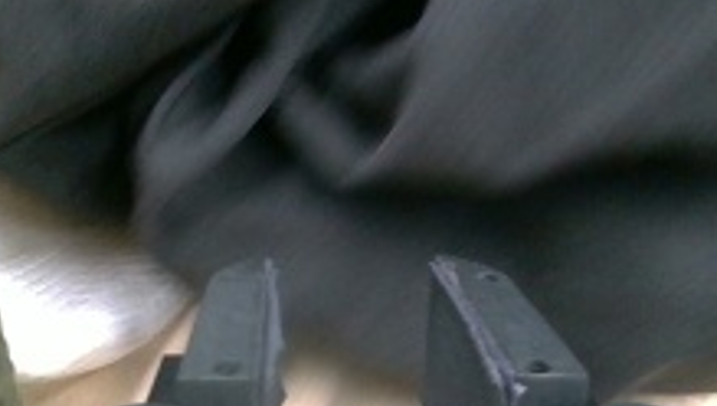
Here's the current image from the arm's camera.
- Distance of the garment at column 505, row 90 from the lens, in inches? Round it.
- Depth: 7 in.
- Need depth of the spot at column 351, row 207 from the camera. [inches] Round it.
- That's 7 in.
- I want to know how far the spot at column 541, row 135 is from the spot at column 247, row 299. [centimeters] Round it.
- Close to 11 cm.
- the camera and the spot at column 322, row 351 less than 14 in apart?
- yes
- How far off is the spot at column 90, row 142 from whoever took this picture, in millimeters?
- Depth: 190 mm.
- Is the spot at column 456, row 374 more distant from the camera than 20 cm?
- no
